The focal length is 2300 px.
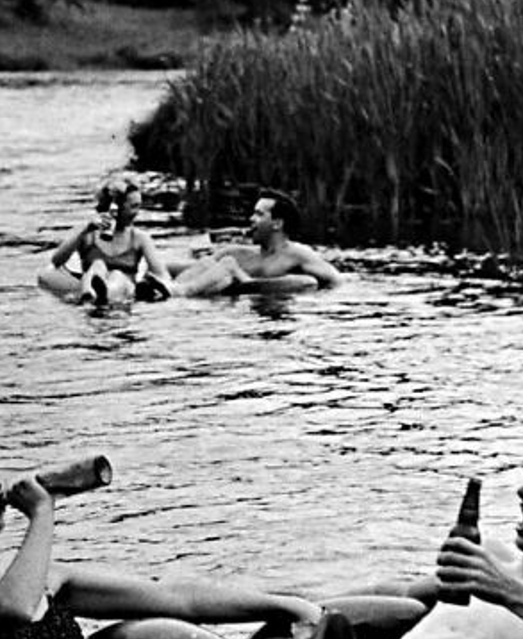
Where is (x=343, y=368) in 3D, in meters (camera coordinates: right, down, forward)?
(0.60, 0.36, 16.68)

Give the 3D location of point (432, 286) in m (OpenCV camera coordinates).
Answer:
(1.56, -0.30, 20.89)

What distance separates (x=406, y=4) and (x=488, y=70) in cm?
243

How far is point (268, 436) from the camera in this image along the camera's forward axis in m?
13.9

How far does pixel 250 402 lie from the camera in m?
15.2

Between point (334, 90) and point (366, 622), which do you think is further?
point (334, 90)

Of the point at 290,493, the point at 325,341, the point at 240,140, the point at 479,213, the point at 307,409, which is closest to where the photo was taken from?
the point at 290,493

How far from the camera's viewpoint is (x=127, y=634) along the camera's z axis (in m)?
7.92

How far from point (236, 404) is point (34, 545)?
300 inches

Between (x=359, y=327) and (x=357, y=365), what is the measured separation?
1.94 metres

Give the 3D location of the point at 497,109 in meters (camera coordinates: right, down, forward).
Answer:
(2.44, -2.18, 23.88)

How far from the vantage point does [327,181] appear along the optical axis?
26061mm

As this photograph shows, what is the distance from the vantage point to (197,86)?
29.4 meters

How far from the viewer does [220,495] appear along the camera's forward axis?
12.2m

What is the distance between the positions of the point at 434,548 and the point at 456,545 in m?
3.47

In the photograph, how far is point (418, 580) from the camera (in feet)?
27.9

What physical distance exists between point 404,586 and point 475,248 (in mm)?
15024

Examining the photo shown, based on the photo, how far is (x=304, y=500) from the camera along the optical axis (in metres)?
12.1

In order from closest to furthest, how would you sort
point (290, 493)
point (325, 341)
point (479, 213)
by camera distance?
point (290, 493), point (325, 341), point (479, 213)

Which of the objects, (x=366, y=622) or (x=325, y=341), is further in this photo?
(x=325, y=341)

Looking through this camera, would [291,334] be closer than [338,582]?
No

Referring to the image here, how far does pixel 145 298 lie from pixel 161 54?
59523mm

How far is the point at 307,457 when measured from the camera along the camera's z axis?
522 inches
